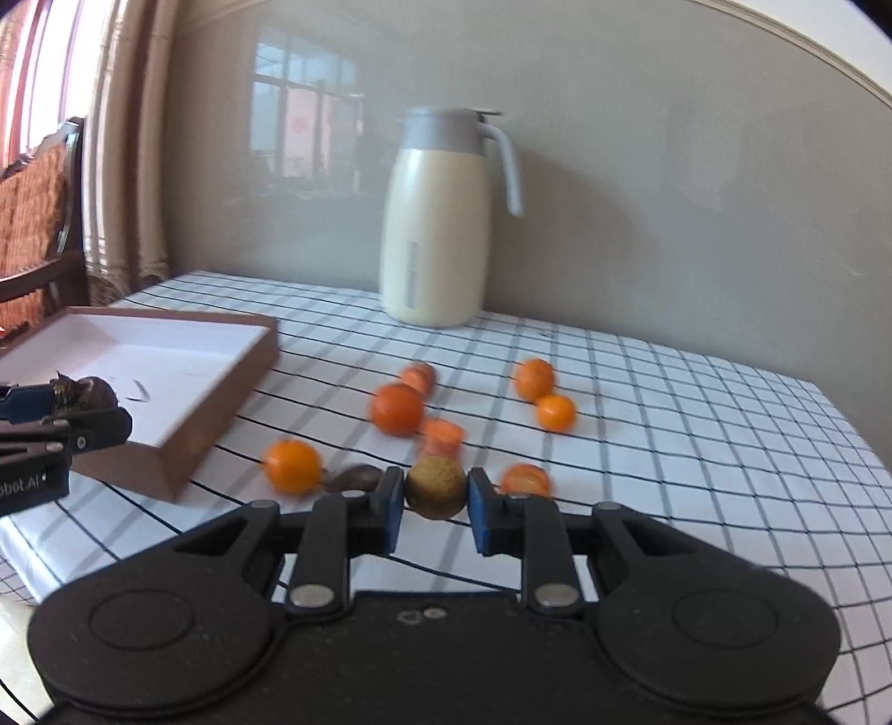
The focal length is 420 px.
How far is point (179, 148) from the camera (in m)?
0.631
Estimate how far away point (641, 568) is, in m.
0.061
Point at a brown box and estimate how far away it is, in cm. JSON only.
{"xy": [199, 366], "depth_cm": 37.8}
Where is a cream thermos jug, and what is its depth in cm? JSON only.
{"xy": [435, 240], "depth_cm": 46.5}
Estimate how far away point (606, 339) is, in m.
0.539
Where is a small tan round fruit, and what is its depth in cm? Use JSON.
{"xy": [435, 482], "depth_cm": 12.5}
